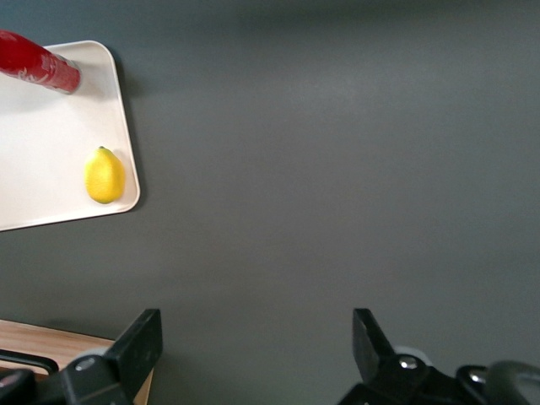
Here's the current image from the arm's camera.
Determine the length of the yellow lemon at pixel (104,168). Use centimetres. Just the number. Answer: 8.4
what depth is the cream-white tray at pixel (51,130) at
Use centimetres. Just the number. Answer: 50.9
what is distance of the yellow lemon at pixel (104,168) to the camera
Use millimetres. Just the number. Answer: 480
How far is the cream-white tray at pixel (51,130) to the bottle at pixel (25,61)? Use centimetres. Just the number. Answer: 14.6
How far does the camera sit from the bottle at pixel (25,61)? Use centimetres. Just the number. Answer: 38.5
